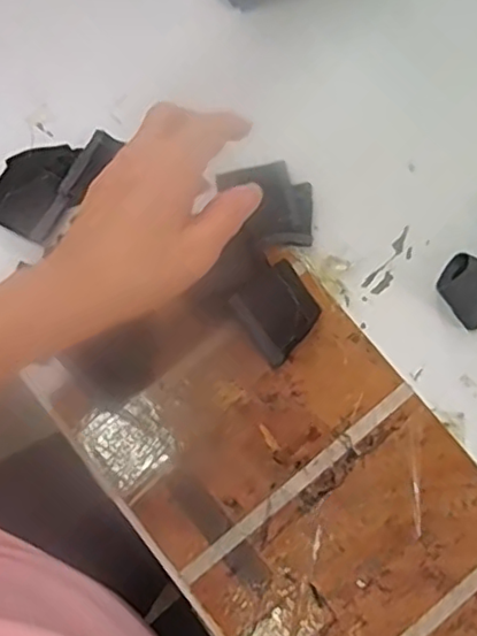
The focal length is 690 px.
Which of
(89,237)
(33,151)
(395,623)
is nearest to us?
(89,237)

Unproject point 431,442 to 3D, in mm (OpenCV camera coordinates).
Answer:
(118, 76, 419)

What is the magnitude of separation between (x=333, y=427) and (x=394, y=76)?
25.0 cm

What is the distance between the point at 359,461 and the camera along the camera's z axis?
16.46 inches

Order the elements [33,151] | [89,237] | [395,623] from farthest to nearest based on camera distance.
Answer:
1. [33,151]
2. [395,623]
3. [89,237]

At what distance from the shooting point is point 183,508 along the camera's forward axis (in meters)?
0.414

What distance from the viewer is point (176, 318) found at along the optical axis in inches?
16.98

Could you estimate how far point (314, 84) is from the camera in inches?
18.96

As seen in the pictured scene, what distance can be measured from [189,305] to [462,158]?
0.698 ft

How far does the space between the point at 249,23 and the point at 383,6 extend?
0.317 ft

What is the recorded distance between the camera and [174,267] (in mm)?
312

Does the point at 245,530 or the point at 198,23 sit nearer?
the point at 245,530

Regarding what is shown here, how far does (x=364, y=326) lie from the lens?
0.445 meters

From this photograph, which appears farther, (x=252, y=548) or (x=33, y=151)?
(x=33, y=151)

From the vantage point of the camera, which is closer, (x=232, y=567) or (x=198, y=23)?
(x=232, y=567)

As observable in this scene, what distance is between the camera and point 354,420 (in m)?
0.422

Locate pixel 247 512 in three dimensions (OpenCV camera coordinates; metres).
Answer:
(0.006, 0.116, 0.413)

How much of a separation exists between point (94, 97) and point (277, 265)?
18.1 cm

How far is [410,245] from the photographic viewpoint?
45.6 cm

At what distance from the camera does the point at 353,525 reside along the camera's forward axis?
1.353ft

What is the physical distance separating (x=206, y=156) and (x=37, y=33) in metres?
0.251

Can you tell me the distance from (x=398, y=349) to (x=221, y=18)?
10.57 inches

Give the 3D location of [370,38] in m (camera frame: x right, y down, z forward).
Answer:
(0.095, -0.200, 0.485)
